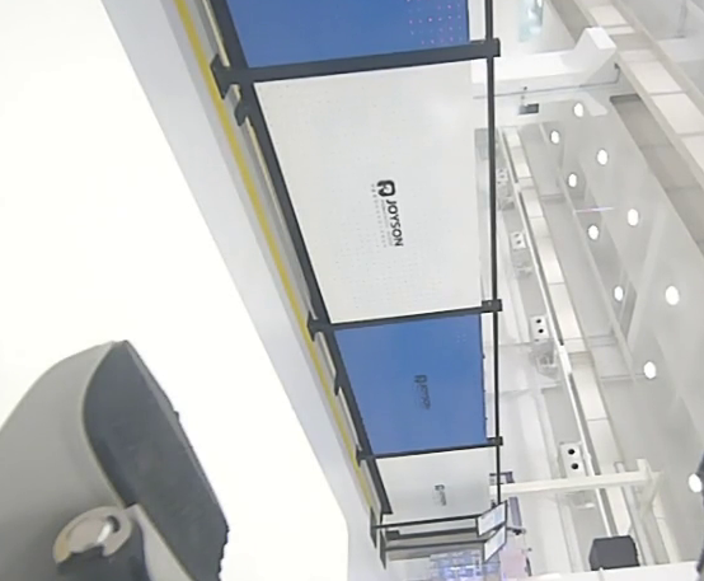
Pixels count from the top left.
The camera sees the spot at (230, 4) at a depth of 7 ft.
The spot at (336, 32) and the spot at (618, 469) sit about 16 ft from each other.
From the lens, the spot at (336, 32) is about 7 ft away.
